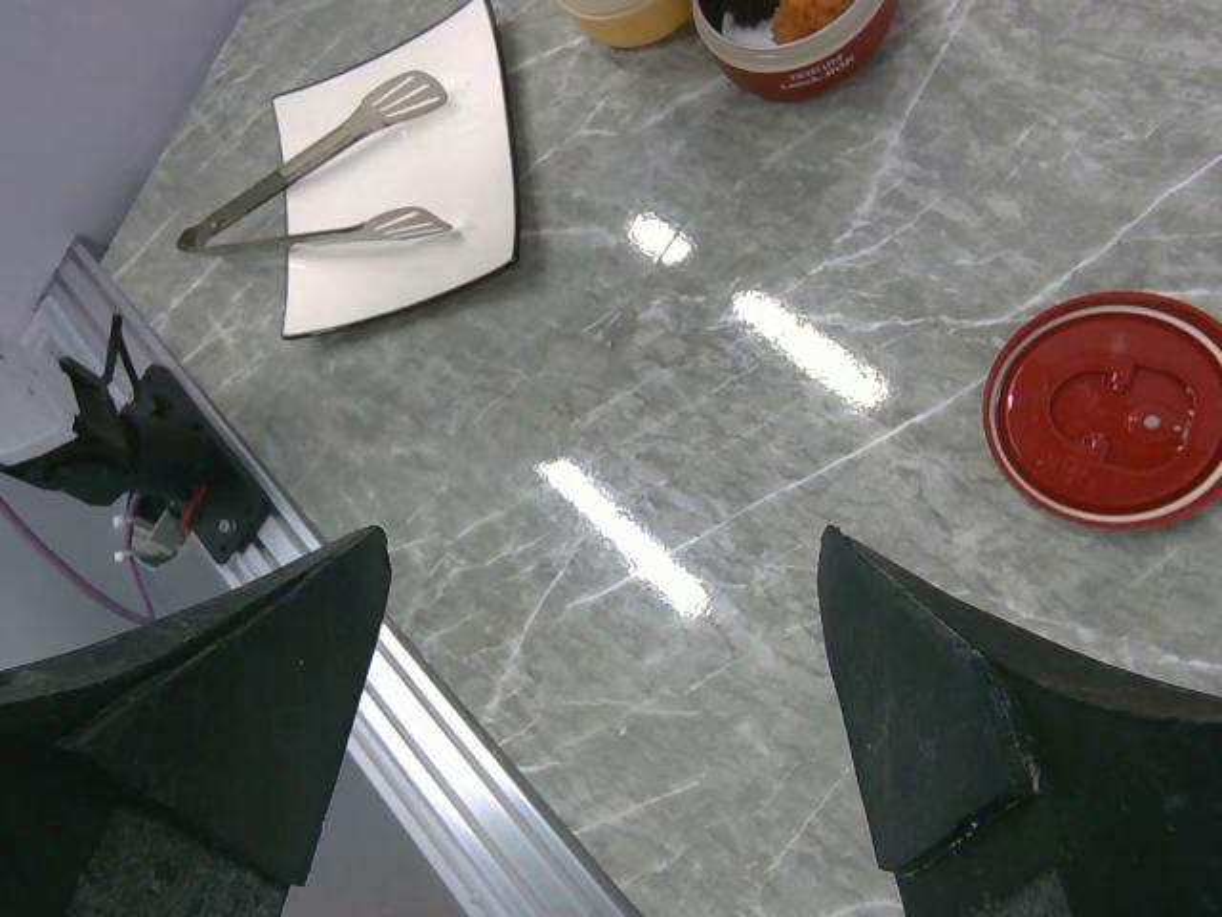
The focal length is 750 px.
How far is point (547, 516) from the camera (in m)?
0.502
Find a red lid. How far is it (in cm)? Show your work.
Location: (1104, 386)
Edge pixels: (1102, 293), (1102, 526)
Size in the image = 526 - 293 = 233 px
Physical size ≈ 11.7 cm
Distance from the camera = focal length × physical size / size in the image = 750 × 11.7 / 233 = 37.7 cm
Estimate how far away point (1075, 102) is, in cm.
40.0
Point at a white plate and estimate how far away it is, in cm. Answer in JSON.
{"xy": [447, 163], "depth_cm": 55.1}
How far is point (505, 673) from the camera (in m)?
0.503
